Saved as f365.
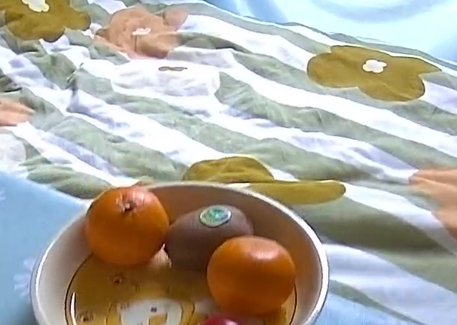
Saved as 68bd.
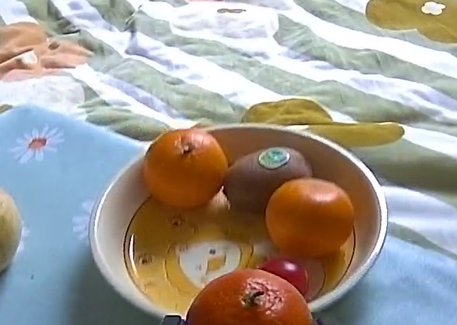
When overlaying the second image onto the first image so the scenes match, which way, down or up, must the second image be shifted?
down

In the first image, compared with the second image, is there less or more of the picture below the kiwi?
less

